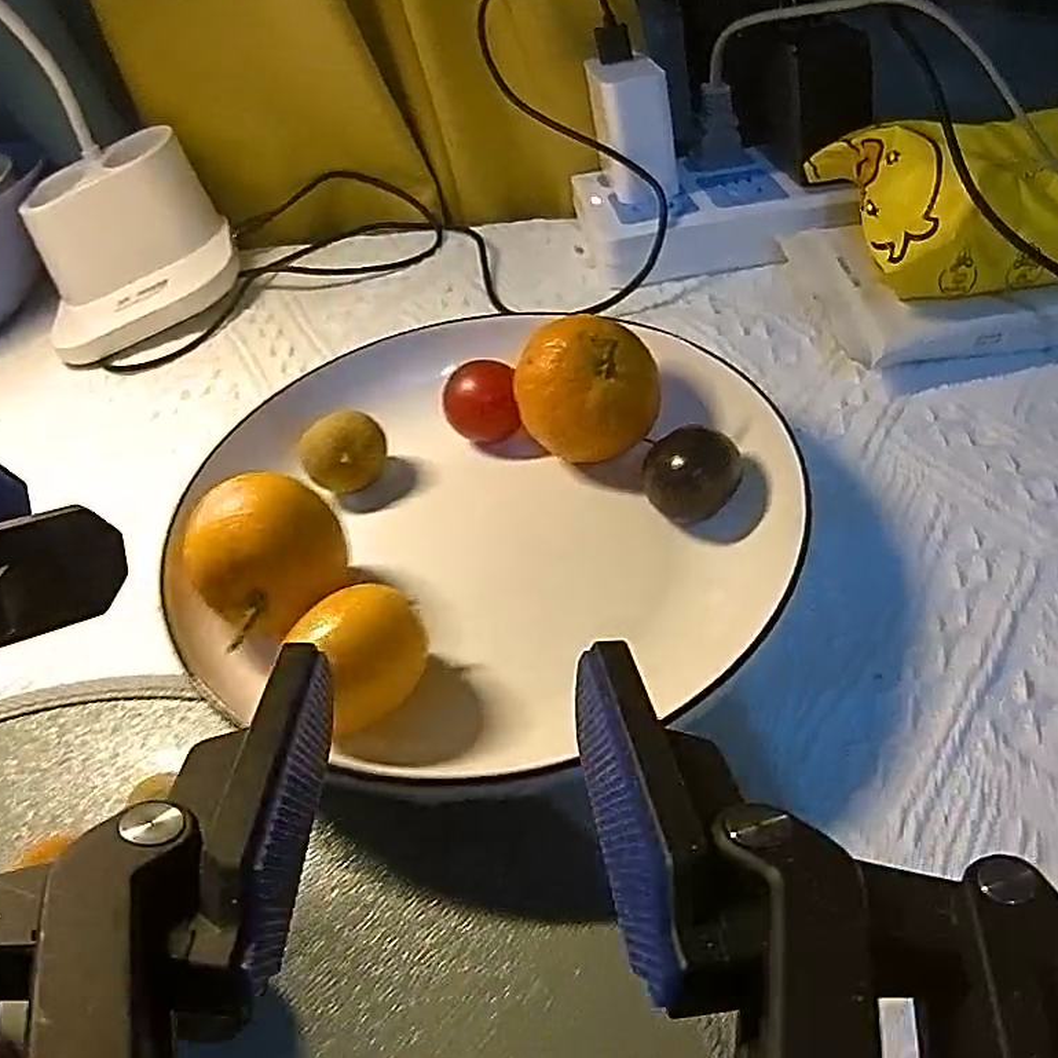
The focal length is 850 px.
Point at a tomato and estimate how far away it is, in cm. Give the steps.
Pixel: (475, 396)
Opposite edges: (472, 360), (486, 444)
Span in pixels = sqrt((486 - 472)**2 + (444 - 360)**2) = 85 px
True span ~ 2.7 cm
Depth = focal length * true span / span in pixels = 850 * 2.7 / 85 = 27.0 cm
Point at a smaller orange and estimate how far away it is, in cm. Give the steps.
Pixel: (589, 384)
Opposite edges: (586, 315), (586, 464)
Span in pixels = 464 - 315 = 149 px
True span ~ 4.4 cm
Depth = focal length * true span / span in pixels = 850 * 4.4 / 149 = 25.1 cm
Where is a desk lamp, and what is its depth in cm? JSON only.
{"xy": [131, 235], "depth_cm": 39.8}
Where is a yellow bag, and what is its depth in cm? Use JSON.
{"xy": [933, 248], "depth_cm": 25.2}
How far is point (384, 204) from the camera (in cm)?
43.7
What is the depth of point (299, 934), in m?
0.17
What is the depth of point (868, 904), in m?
0.07
